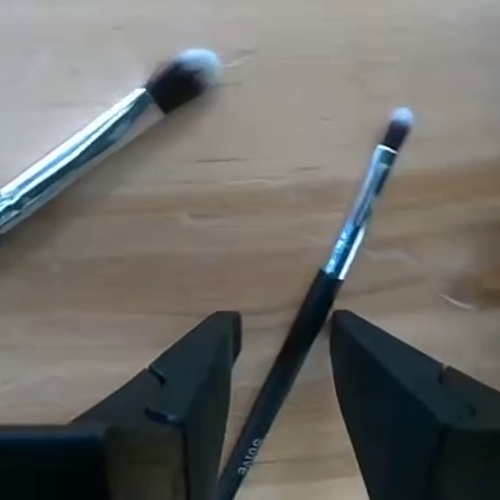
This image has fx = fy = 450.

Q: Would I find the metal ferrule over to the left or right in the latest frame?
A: left
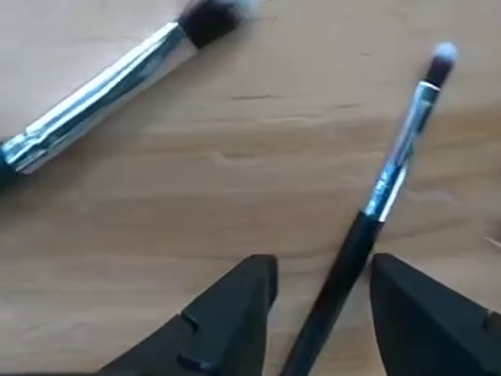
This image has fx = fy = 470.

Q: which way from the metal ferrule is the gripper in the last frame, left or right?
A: right
